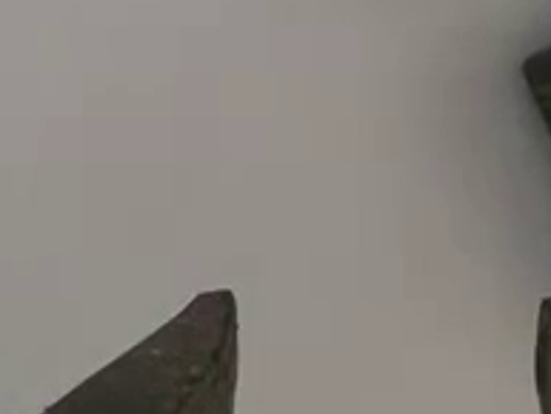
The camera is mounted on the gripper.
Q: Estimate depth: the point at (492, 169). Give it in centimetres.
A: 30.7 centimetres
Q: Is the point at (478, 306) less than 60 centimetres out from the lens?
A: Yes
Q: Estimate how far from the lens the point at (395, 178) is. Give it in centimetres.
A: 29.7 centimetres
